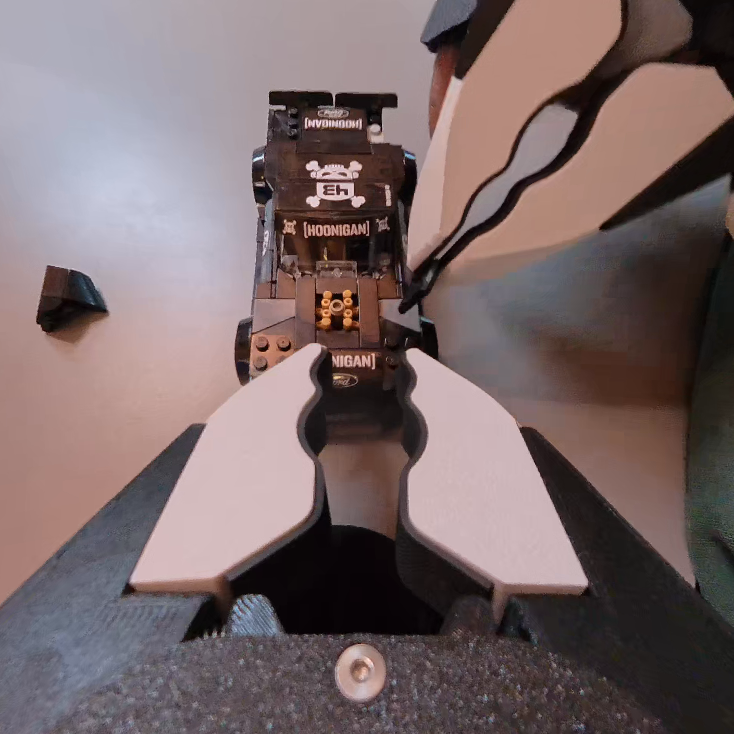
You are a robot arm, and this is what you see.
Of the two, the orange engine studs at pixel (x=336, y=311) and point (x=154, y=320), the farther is point (x=154, y=320).
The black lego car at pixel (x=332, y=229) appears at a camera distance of 0.17 metres.
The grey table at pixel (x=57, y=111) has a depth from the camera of 0.25 metres.
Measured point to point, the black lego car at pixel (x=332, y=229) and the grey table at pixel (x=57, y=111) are 0.20 metres apart.
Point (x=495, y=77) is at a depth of 0.12 metres.
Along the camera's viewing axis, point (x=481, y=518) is 0.07 metres out.
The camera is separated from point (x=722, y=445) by 0.15 metres.
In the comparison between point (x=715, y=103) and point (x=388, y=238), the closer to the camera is point (x=715, y=103).
